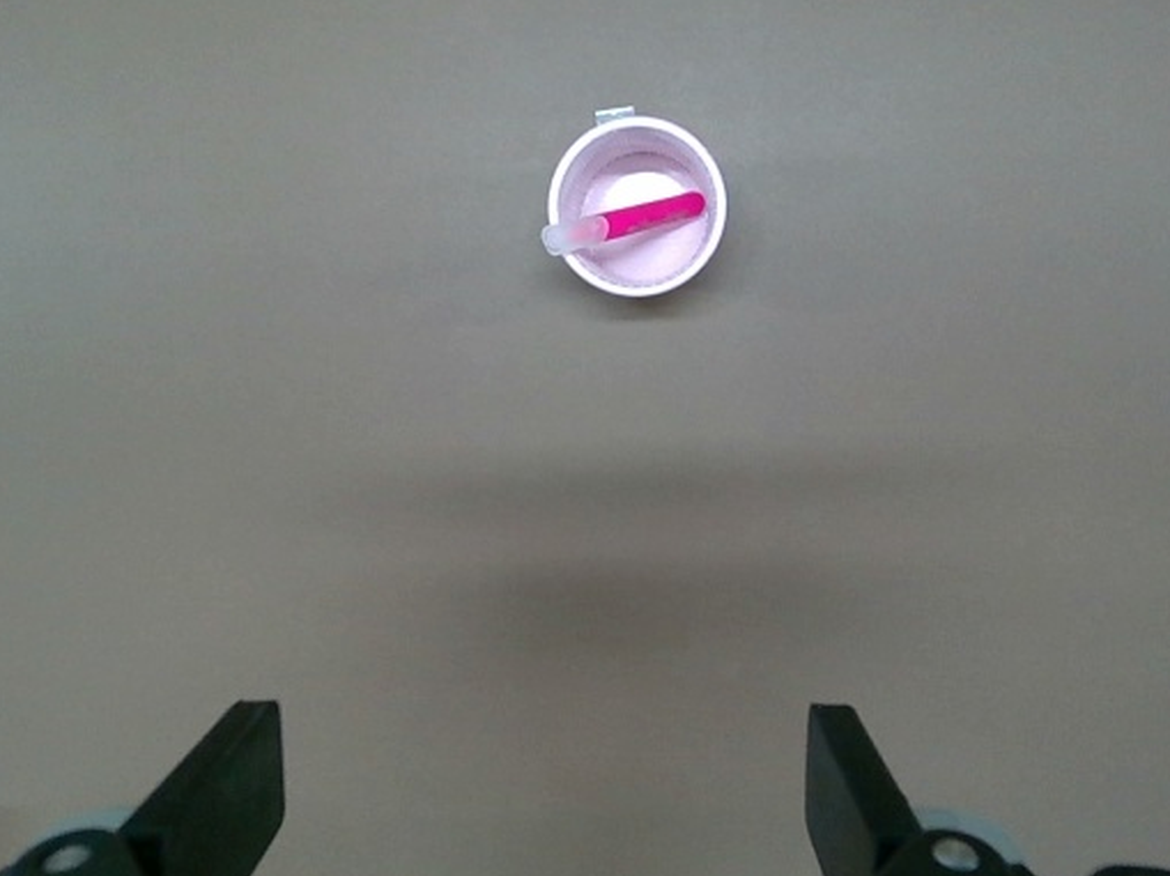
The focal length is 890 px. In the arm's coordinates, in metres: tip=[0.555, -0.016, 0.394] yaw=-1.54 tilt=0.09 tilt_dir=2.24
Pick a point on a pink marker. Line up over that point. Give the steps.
Pink marker: at (640, 219)
Where the gripper would land: (636, 395)
Error right in the picture ~ 0.006 m
Error up in the picture ~ 0.105 m
Picture right, in the arm's axes = (cos(yaw), sin(yaw)) = (cos(-1.54), sin(-1.54)) = (0.031, -1.000)
Picture up, in the arm's axes = (-sin(yaw), cos(yaw)) = (1.000, 0.031)
Move = error right * picture right + error up * picture up = 0.006 * (0.031, -1.000) + 0.105 * (1.000, 0.031) = (0.105, -0.003) m
Goal = tip + move = (0.555, -0.016) + (0.105, -0.003) = (0.660, -0.019) m
Length of the move = sqrt(0.105**2 + (-0.003)**2) = 0.105 m
Lined up already (within 0.02 m)? 0.105 >= 0.02, so no
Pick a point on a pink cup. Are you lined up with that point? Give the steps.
Pink cup: at (658, 279)
Where the gripper would land: (636, 395)
Error right in the picture ~ 0.015 m
Error up in the picture ~ 0.073 m
Picture right, in the arm's axes = (cos(yaw), sin(yaw)) = (cos(-1.54), sin(-1.54)) = (0.031, -1.000)
Picture up, in the arm's axes = (-sin(yaw), cos(yaw)) = (1.000, 0.031)
Move = error right * picture right + error up * picture up = 0.015 * (0.031, -1.000) + 0.073 * (1.000, 0.031) = (0.073, -0.013) m
Goal = tip + move = (0.555, -0.016) + (0.073, -0.013) = (0.628, -0.029) m
Length of the move = sqrt(0.073**2 + (-0.013)**2) = 0.074 m
Lined up (within 0.02 m)? 0.074 >= 0.02, so no
